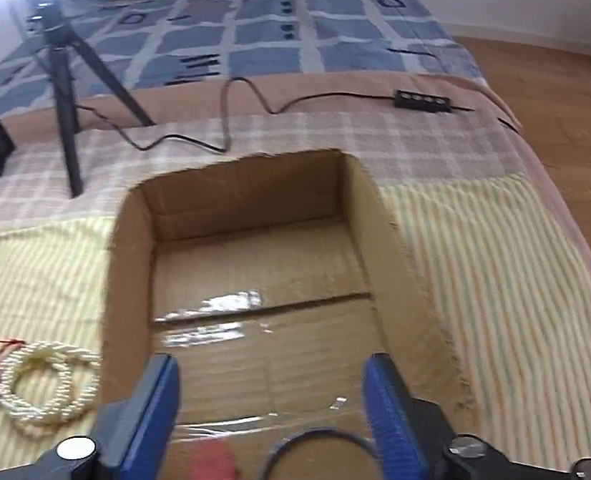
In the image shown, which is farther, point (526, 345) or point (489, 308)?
point (489, 308)

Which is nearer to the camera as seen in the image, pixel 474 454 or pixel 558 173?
pixel 474 454

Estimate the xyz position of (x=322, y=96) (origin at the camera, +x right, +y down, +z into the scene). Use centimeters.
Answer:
(3.3, -17.1, 50.9)

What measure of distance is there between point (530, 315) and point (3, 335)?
1.314ft

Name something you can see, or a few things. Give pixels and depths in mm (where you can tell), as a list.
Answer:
- switch (424,100): 484 mm
- open cardboard box (131,275): 277 mm
- white pearl necklace (45,390)
- black tripod (63,61): 371 mm

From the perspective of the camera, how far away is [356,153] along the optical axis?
42.5cm

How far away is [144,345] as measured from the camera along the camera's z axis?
268 mm

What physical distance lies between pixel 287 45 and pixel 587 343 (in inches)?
24.10

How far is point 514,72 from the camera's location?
130.2 cm

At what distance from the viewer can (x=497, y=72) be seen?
50.99 inches

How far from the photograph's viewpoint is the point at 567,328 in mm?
270

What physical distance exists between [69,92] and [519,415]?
1.552 ft

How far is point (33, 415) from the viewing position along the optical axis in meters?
0.236

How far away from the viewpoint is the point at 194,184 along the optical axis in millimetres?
316

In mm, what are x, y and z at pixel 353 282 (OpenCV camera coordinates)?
(41, 30, 305)

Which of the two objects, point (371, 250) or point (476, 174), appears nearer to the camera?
point (371, 250)

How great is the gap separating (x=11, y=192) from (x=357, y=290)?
0.391 meters

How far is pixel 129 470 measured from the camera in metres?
0.070
